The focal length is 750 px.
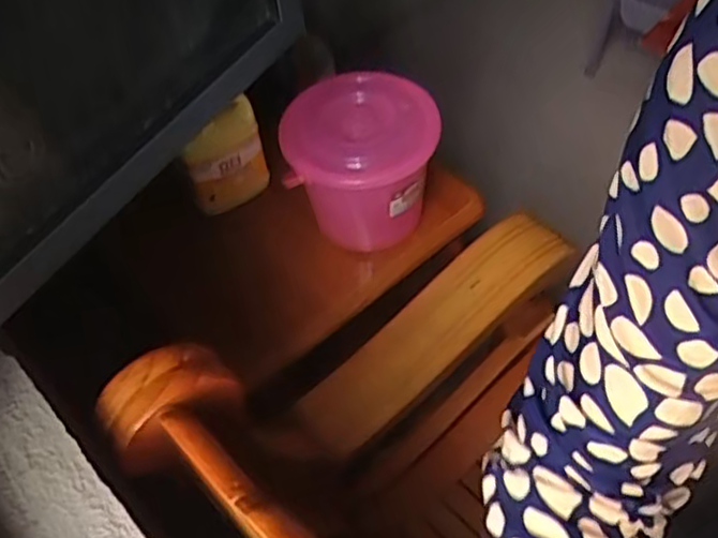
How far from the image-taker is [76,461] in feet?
1.98

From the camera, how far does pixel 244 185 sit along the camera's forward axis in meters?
1.33

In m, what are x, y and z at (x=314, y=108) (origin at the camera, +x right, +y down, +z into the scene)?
(-0.069, -0.249, 1.161)

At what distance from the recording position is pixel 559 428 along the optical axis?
32.4cm

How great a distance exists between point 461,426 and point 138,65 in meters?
0.84

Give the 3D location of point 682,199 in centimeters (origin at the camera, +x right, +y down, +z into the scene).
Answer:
(10.7, -2.3, 24.8)

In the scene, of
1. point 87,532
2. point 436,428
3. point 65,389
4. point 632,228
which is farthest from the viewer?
point 436,428

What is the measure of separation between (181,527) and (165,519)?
0.04 m

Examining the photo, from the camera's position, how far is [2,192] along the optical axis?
597mm

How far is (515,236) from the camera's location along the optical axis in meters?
1.23

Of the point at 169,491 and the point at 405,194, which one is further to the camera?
the point at 169,491

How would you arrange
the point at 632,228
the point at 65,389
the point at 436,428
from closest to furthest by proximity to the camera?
the point at 632,228 → the point at 65,389 → the point at 436,428

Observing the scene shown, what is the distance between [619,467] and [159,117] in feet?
1.70

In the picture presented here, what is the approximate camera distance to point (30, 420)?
0.63 meters

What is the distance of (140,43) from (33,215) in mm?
202

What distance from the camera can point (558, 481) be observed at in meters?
0.32

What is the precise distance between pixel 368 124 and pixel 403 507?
0.63 metres

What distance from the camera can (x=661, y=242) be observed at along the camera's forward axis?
0.852 feet

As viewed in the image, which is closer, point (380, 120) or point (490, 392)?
point (380, 120)

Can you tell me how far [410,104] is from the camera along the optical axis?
115.1cm

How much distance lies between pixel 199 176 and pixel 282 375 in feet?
1.18

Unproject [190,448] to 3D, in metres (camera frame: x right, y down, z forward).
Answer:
(-0.138, 0.147, 0.612)
